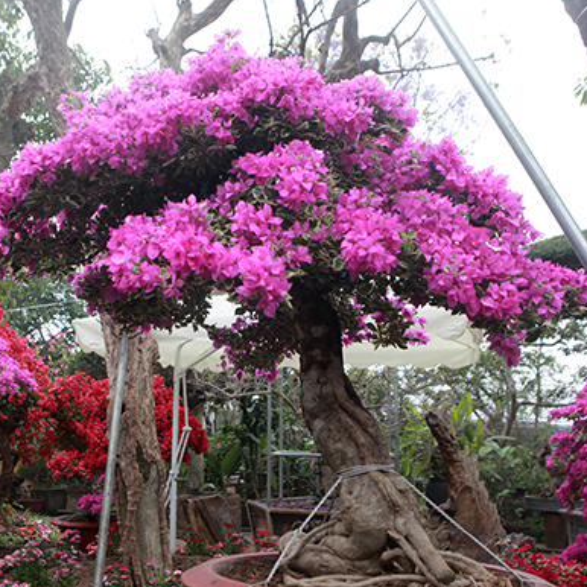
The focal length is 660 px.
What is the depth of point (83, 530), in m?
4.648
